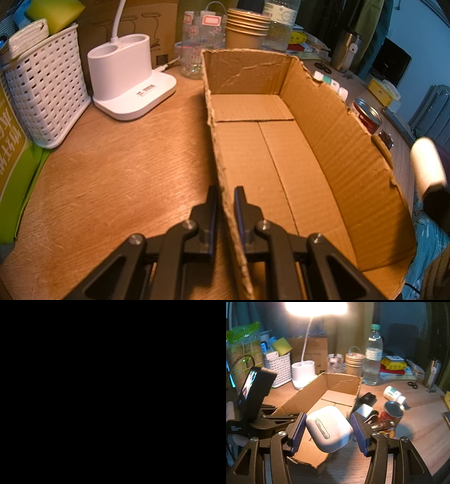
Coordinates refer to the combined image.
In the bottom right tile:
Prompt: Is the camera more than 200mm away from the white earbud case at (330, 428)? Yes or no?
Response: no

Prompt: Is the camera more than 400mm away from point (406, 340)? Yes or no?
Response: yes

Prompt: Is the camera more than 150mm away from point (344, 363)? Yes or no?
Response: yes

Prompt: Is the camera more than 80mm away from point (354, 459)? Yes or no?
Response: yes

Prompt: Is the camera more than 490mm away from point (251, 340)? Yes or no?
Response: no

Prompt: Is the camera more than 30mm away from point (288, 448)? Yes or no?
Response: yes

